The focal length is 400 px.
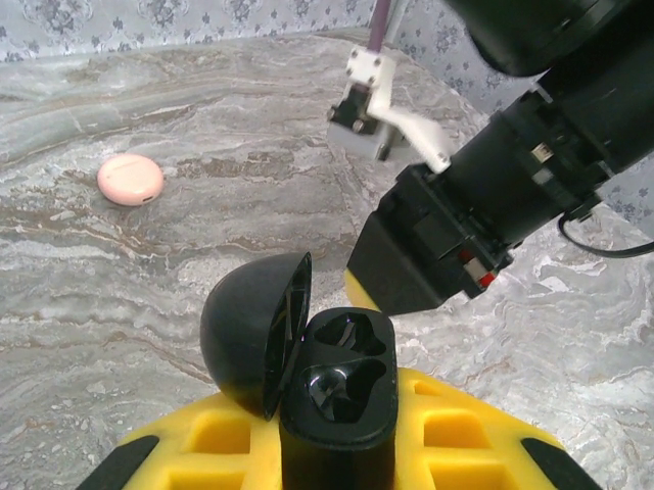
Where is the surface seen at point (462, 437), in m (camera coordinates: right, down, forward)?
(0.023, 0.033, 0.069)

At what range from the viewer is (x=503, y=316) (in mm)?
372

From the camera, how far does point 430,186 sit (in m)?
0.19

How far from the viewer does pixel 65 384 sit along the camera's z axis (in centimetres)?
23.7

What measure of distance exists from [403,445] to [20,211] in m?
0.34

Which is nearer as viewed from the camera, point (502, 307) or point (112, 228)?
point (112, 228)

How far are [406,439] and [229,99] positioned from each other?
1.524ft

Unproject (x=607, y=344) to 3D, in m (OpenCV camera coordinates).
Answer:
(0.269, 0.097, 0.388)

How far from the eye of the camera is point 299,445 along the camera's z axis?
6.2 cm

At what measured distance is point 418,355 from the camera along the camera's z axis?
319mm

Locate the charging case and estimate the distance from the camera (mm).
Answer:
[337,409], 74 mm

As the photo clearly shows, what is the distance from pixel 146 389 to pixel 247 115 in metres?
0.31

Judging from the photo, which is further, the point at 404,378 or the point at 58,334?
the point at 58,334

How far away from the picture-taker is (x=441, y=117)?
1.901 feet

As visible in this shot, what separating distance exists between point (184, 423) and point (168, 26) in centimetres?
57.0

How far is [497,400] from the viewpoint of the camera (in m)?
0.31

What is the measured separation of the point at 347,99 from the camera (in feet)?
0.71

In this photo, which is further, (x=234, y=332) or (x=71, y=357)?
(x=71, y=357)
